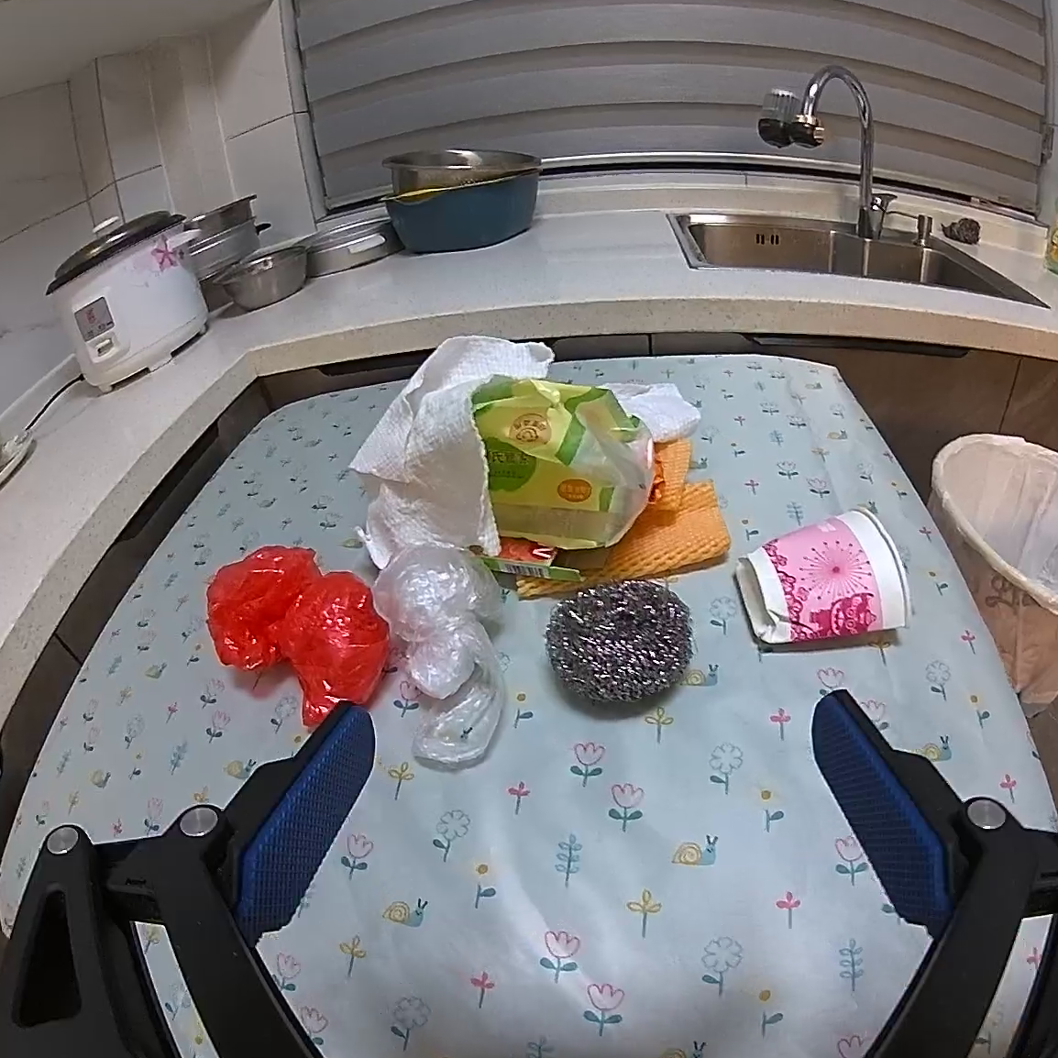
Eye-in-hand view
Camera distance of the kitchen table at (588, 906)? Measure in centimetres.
about 20.9 cm

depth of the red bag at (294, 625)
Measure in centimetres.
about 28.9 cm

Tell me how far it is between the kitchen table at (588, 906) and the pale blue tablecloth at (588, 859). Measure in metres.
about 0.023 m

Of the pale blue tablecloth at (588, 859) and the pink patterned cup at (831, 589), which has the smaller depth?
the pale blue tablecloth

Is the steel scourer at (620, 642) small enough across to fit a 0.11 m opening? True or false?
true

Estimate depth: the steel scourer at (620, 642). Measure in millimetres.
about 268 mm

